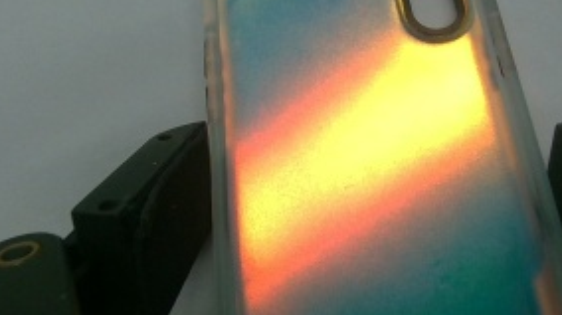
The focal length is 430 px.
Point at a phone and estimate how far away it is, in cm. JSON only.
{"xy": [394, 276], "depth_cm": 8.2}
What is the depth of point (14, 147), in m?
0.107
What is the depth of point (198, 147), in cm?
8.4
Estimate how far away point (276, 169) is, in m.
0.090
